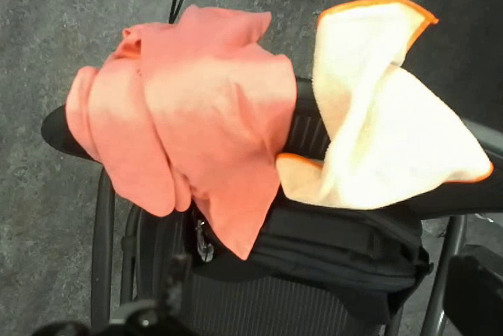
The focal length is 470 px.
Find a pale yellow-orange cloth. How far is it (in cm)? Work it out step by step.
Location: (389, 135)
Endpoints: (340, 5), (394, 203)
Size in the image = √((394 - 340)² + (203 - 5)²) = 205 px
Actual size ≈ 17.0 cm
Depth = focal length · actual size / size in the image = 470 · 17.0 / 205 = 39.0 cm
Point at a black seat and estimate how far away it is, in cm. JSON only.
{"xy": [273, 315], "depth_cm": 101.3}
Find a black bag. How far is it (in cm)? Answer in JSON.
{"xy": [344, 244], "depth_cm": 53.5}
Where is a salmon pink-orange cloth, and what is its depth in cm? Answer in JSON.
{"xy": [209, 110], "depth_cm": 38.5}
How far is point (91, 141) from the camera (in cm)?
43.9
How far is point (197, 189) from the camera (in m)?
0.520
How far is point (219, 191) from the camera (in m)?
0.541
